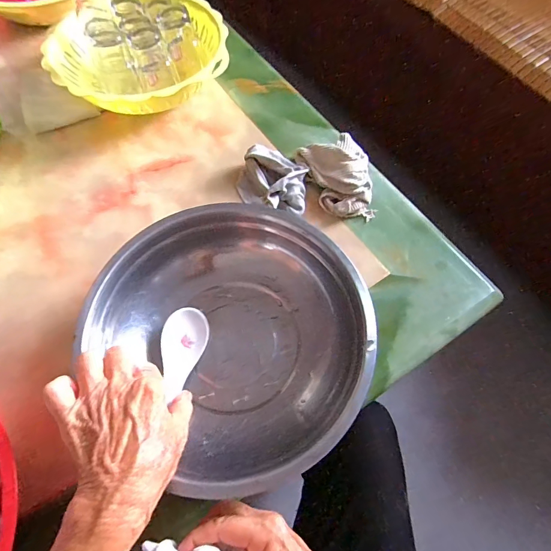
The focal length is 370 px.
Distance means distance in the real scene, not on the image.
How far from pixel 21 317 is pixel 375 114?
0.93m

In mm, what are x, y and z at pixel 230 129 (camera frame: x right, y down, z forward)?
(-66, -211, 532)

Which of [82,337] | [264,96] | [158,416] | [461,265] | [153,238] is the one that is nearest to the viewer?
[158,416]

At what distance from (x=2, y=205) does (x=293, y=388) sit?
439mm

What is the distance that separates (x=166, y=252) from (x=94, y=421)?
18.3cm

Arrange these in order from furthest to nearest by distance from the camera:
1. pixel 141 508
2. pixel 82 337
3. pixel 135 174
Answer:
pixel 135 174, pixel 82 337, pixel 141 508

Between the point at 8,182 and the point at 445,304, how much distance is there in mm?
574

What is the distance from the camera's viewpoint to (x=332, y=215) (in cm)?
46.0

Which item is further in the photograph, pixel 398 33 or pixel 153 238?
pixel 398 33

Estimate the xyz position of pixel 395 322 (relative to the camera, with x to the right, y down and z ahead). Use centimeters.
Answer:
(13.3, 5.1, 40.6)

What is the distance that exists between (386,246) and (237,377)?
23.9cm

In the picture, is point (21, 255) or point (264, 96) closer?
point (21, 255)

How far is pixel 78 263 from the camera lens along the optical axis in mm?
434

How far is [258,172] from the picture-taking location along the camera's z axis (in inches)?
18.50

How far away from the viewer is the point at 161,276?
1.290ft

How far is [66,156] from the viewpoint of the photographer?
50.9 cm

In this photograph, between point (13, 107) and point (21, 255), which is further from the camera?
point (13, 107)

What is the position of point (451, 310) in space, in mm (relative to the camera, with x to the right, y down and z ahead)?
(195, 38, 406)

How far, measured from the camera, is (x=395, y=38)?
861 mm

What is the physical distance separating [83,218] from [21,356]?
0.18 meters

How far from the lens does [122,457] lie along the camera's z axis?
0.795 ft

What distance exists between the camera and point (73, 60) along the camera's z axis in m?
0.54

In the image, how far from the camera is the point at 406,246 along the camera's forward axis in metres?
0.45
